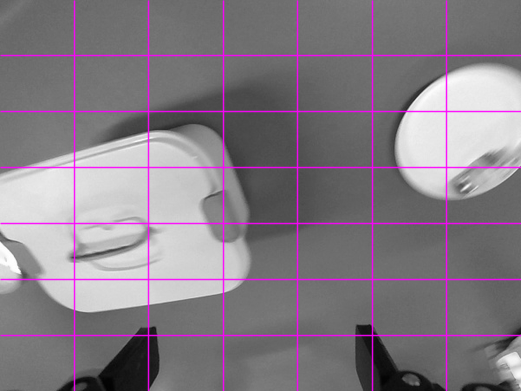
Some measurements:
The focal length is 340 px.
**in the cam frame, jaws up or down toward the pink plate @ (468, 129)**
up

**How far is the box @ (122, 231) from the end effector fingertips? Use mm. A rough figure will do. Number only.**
339

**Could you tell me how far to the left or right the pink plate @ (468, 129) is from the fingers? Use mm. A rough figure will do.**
right by 281

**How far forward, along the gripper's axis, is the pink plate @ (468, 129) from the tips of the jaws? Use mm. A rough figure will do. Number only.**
321

